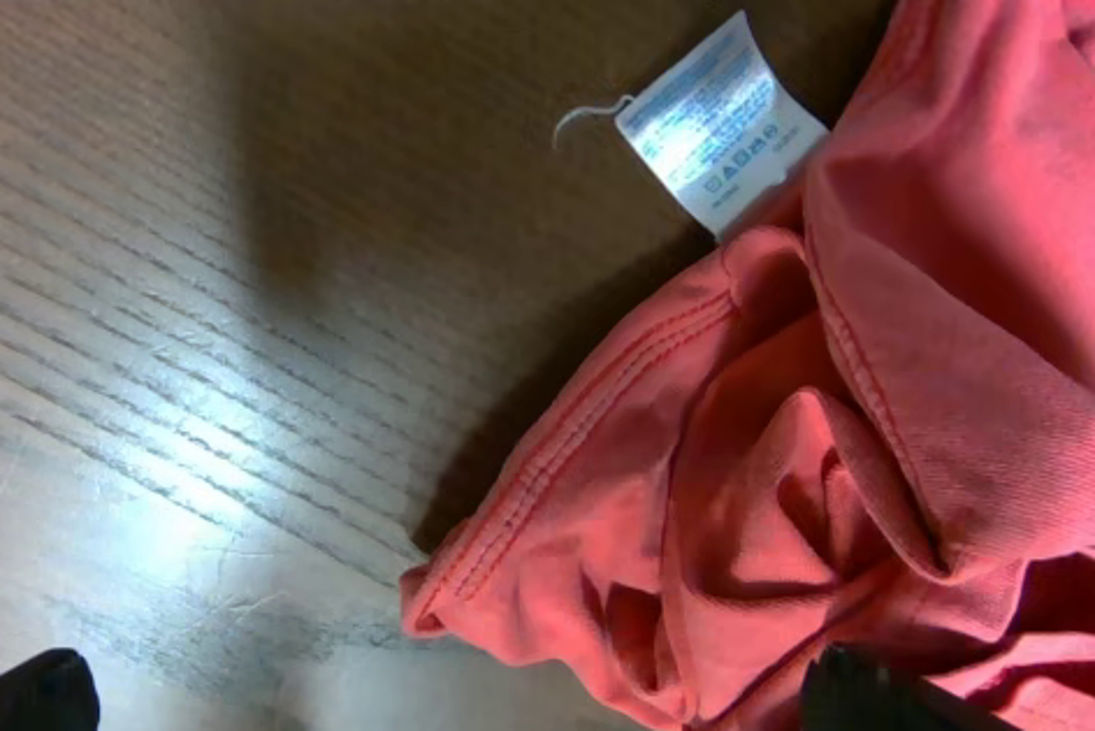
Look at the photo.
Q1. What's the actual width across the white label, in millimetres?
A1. I'd estimate 32 mm.

